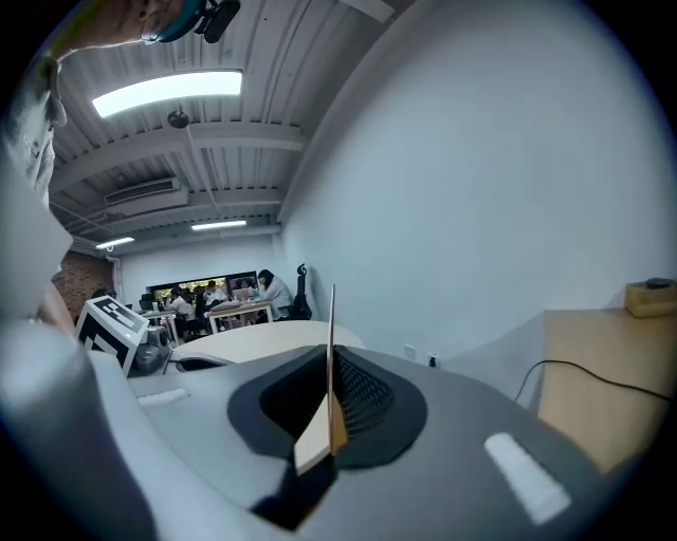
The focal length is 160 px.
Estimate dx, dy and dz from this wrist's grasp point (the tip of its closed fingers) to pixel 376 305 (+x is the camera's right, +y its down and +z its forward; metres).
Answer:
(0.347, 0.273, 1.167)

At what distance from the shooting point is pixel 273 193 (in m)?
3.016

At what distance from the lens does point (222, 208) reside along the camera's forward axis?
307.1cm

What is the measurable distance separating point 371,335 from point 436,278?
33.27 inches

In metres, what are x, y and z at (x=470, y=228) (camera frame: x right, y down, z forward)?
(0.622, -0.174, 0.594)

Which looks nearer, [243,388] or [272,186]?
[243,388]

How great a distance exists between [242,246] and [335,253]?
3329mm

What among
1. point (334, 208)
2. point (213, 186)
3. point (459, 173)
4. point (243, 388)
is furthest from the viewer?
point (213, 186)

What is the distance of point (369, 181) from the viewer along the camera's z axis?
110.6 cm

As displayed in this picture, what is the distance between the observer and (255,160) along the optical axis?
2.097 meters

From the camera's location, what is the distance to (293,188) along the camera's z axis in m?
2.544

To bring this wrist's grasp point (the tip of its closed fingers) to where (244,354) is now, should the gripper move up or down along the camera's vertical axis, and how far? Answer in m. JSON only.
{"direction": "down", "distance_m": 0.333}

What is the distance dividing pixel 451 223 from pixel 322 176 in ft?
4.989

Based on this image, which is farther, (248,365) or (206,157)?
(206,157)

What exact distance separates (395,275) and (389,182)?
2.062 feet

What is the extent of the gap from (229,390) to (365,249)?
1.288 metres

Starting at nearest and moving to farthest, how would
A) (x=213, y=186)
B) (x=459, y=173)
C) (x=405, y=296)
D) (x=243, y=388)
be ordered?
(x=243, y=388), (x=459, y=173), (x=405, y=296), (x=213, y=186)

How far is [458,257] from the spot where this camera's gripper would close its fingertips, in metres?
0.835

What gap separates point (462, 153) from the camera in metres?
0.530

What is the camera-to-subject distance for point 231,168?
2.107 metres

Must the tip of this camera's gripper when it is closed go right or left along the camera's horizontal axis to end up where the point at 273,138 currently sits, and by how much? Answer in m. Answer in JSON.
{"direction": "left", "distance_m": 0.711}

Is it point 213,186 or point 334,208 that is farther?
point 213,186

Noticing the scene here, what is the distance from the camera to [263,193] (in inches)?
115.58

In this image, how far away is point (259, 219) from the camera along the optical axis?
4.069m

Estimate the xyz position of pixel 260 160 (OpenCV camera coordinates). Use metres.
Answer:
(-1.182, -1.702, 2.131)

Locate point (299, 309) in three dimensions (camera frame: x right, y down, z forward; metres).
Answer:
(-0.506, 0.616, 2.229)

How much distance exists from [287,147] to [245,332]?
2.060 metres
